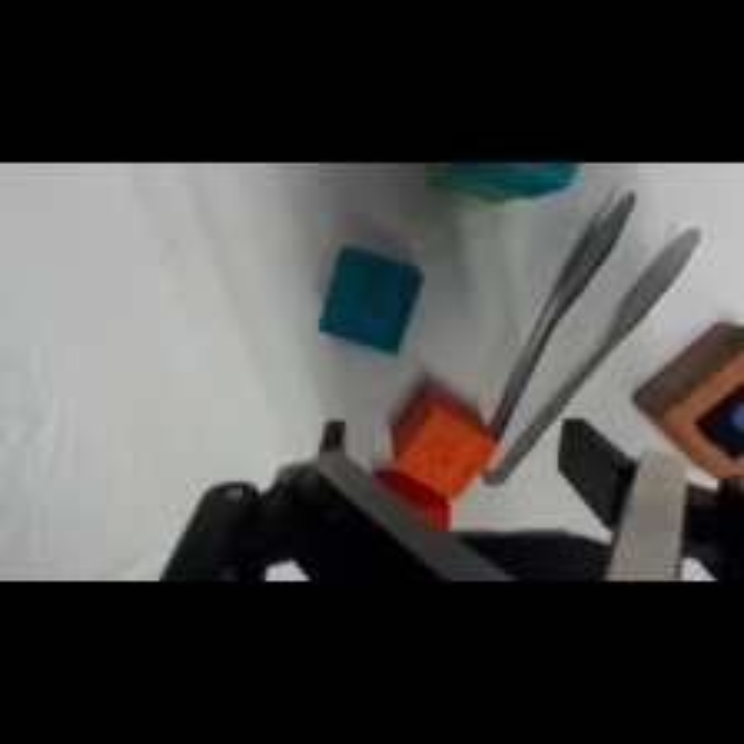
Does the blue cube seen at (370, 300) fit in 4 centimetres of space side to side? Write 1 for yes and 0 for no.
0
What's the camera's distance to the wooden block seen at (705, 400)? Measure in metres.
Looks like 0.282 metres.
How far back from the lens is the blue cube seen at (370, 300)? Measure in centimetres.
Depth: 25.8 centimetres.
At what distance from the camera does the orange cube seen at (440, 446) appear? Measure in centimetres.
Looks like 28.8 centimetres.
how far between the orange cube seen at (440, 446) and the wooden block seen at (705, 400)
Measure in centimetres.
About 18.9 centimetres.
